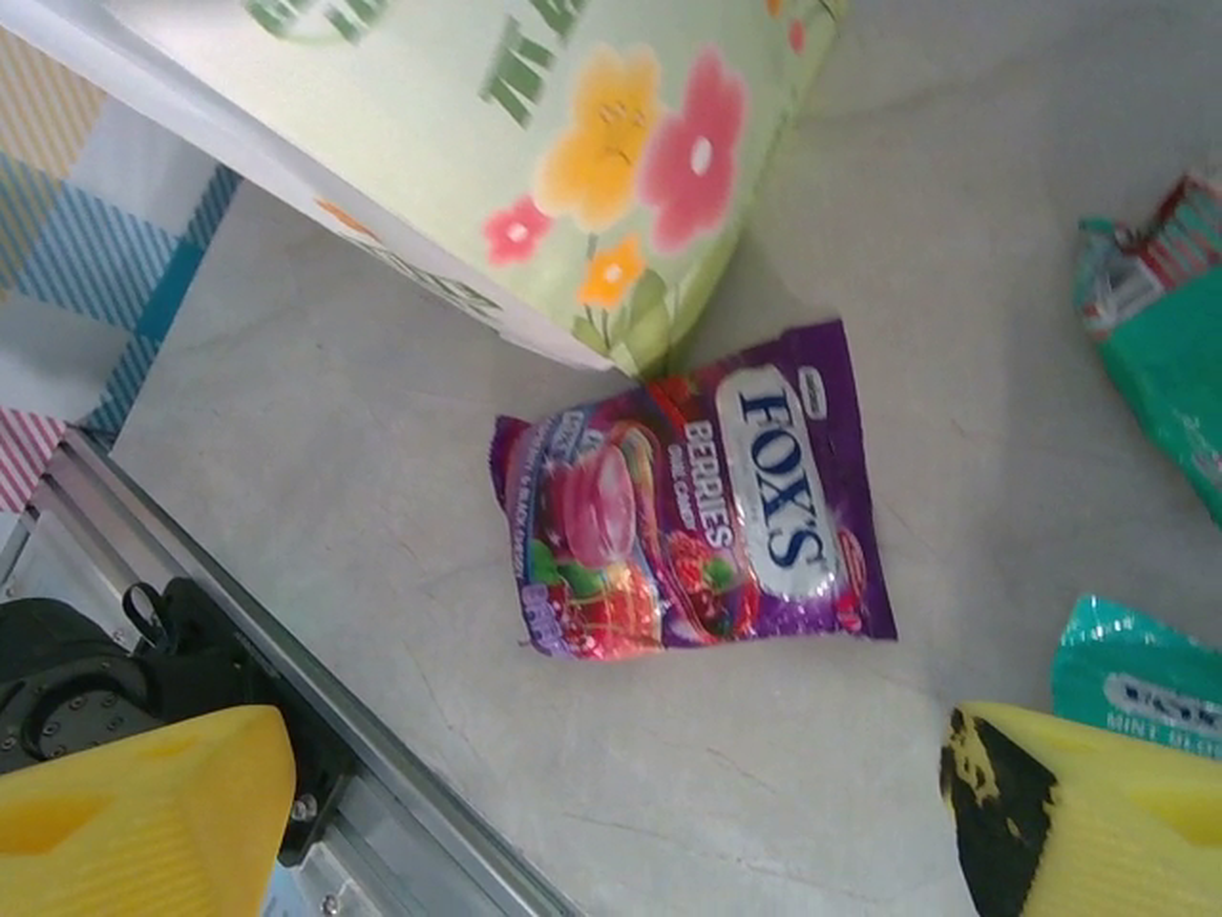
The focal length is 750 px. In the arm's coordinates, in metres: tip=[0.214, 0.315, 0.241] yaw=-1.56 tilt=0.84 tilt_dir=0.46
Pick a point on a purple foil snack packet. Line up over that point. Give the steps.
Purple foil snack packet: at (690, 511)
Spot straight below the gripper: (872, 694)
Gap right in the picture: about -0.054 m
Gap up in the picture: about 0.071 m
Picture right, in the arm's axes = (cos(yaw), sin(yaw)) = (cos(-1.56), sin(-1.56)) = (0.011, -1.000)
Picture up, in the arm's axes = (-sin(yaw), cos(yaw)) = (1.000, 0.011)
Move = gap right * picture right + gap up * picture up = -0.054 * (0.011, -1.000) + 0.071 * (1.000, 0.011) = (0.070, 0.055) m
Target = tip + move = (0.214, 0.315) + (0.070, 0.055) = (0.284, 0.370) m
Distance to move = sqrt(0.070^2 + 0.055^2) = 0.089 m
Lined up before the move (within 0.02 m)? 0.089 >= 0.02, so no
